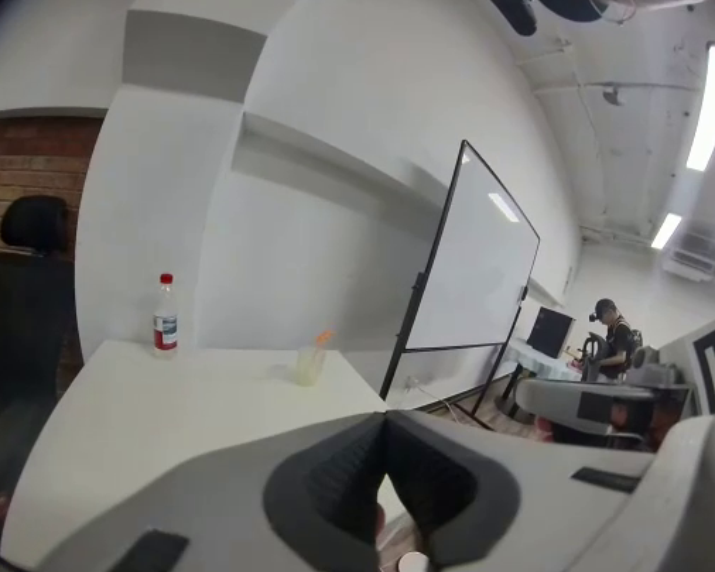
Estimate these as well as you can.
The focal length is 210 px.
### Tell me if the spot at x=455, y=369 is beyond 2 m from the camera. Return a boolean.
False

### nearer the camera? the spot at x=491, y=317 or the spot at x=335, y=276
The spot at x=335, y=276.

### Are the camera and the spot at x=482, y=301 less than 1.4 m apart? Return a boolean.
True

### Camera-to-spot at x=325, y=407 range in m?
~0.46 m.

### camera to the spot at x=434, y=126 distance pls
Use m.
~0.80 m.

### In this picture, how far from the camera is the spot at x=370, y=266 in m?
~0.98 m.

### distance the spot at x=491, y=317 and the spot at x=482, y=301
Use m.
~0.19 m.

